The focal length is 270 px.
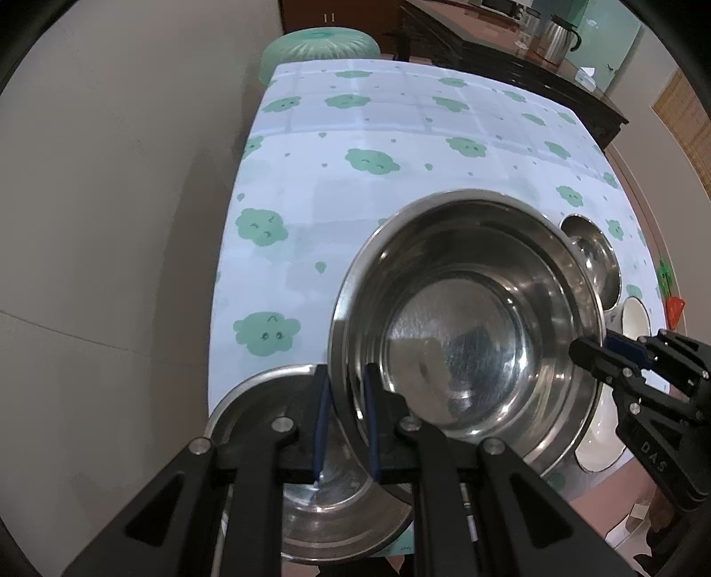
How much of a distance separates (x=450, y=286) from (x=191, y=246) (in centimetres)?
66.9

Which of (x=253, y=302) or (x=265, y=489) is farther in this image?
(x=253, y=302)

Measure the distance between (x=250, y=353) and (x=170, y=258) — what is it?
437mm

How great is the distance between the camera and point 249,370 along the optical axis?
0.248m

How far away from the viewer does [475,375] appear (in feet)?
0.539

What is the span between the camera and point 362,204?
29.7 centimetres

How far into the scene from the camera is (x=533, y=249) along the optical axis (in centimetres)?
14.7

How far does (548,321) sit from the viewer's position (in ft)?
0.508

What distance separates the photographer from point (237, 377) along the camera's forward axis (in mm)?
246

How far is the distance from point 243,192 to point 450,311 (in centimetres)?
27.9

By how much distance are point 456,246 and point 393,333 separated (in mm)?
68

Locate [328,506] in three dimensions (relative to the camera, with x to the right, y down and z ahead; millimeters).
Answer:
(-18, 189, 202)

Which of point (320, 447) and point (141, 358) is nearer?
point (320, 447)

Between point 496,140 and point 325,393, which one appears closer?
point 325,393

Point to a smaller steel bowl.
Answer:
[596, 262]

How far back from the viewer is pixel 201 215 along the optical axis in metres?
0.670

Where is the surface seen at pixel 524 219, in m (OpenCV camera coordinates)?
(0.106, -0.050, 0.133)

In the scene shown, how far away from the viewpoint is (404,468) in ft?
0.211

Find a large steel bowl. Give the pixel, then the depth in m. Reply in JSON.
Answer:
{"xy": [467, 323], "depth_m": 0.170}
